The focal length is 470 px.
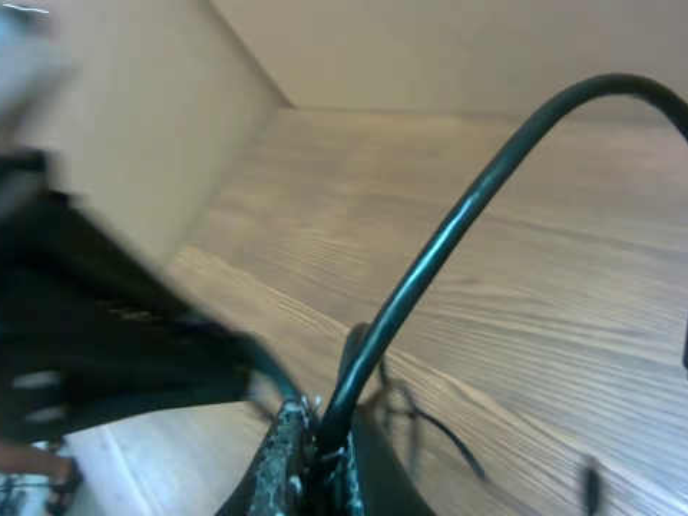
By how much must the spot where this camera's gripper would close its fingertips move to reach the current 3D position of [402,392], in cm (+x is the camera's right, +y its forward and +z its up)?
(6.9, 45.2, -12.3)

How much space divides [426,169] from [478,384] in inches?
13.54

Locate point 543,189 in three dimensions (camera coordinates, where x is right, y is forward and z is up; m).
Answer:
(0.251, 0.582, 0.086)

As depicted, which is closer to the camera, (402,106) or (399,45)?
(399,45)

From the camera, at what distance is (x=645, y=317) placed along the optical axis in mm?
448

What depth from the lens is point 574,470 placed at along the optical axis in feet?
1.367

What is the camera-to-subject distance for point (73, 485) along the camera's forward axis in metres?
2.104

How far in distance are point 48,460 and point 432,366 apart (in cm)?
224.7

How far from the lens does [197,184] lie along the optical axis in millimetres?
1003

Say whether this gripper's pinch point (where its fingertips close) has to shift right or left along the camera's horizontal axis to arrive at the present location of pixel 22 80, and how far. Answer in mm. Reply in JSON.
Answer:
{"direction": "left", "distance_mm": 65}

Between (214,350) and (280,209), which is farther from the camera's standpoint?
(280,209)

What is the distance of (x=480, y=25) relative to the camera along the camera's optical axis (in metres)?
0.567

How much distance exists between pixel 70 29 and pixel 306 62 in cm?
39.7

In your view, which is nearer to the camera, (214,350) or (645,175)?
(214,350)

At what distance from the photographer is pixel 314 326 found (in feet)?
2.208

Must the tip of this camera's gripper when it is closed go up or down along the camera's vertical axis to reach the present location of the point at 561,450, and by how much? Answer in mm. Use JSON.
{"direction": "down", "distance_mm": 145}

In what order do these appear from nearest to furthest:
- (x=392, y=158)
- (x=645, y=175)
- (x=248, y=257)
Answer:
1. (x=645, y=175)
2. (x=392, y=158)
3. (x=248, y=257)

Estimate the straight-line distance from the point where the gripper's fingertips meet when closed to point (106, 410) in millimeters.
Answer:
93

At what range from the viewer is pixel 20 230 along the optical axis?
128 mm

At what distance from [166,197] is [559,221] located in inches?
29.69

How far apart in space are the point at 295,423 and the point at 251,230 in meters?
0.827

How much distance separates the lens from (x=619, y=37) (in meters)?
0.483

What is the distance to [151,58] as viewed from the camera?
2.839 ft

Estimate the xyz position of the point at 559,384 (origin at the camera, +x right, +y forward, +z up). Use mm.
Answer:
(214, 459, -126)

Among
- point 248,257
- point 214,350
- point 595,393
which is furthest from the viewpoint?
point 248,257

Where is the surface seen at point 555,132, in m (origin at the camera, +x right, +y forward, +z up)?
(0.283, 0.618, 0.168)

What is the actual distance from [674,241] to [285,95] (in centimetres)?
79.4
